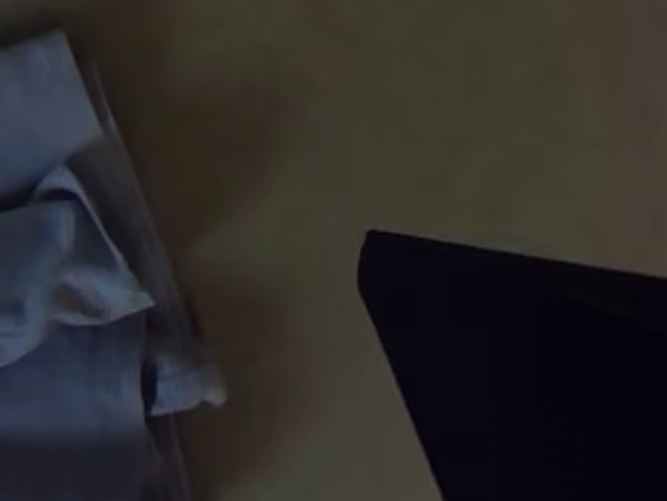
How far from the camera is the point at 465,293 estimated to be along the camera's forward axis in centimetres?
9.0

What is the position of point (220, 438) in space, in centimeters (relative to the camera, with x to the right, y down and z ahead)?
(-3.4, 6.2, 23.3)

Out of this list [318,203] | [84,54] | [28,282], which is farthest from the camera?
[318,203]

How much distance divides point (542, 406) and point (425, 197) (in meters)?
0.162

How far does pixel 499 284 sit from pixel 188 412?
16.6cm

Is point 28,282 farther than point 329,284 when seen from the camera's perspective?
No

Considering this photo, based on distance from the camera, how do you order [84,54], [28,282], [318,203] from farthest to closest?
[318,203] > [84,54] > [28,282]

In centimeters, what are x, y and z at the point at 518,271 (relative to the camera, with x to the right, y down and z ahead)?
(2.2, 0.3, 8.5)

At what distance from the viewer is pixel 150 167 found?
0.216 m

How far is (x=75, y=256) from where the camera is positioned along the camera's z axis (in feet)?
0.603

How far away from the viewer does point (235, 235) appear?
0.225m

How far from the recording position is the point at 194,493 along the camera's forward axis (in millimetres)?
235

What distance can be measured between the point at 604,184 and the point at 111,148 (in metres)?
0.168

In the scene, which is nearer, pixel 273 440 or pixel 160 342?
pixel 160 342

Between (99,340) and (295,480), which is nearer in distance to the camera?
(99,340)

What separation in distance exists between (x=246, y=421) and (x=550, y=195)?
12.4 cm

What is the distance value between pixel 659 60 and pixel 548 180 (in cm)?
6.5

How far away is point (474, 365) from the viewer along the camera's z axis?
0.090 meters

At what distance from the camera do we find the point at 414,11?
0.227 m

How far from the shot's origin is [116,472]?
20.5cm

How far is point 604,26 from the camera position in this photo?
24.3cm

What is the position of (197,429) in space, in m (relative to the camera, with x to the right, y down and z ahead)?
(-0.041, 0.059, 0.231)

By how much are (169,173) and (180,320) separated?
46 millimetres
